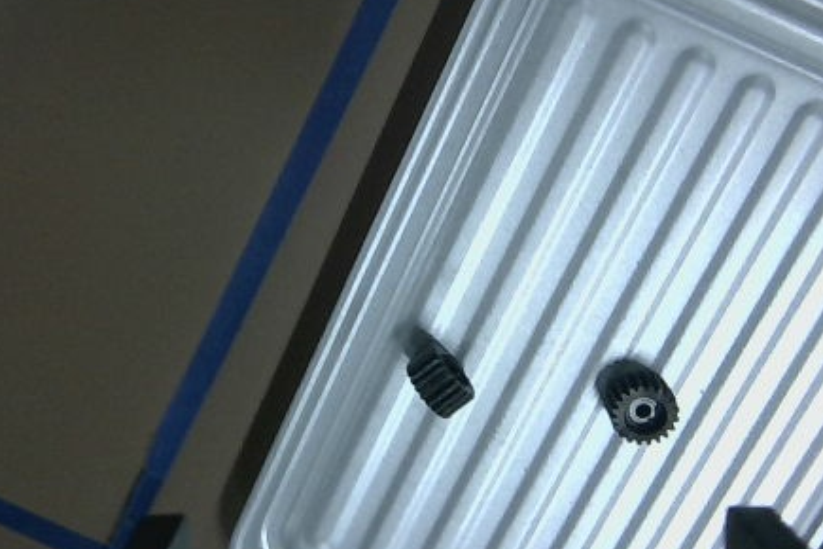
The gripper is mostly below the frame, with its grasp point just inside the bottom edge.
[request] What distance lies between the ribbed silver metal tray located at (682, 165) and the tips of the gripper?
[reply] 0.157m.
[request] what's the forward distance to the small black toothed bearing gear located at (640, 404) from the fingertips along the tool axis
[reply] 0.126m.
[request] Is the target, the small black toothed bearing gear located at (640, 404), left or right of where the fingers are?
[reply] Right.
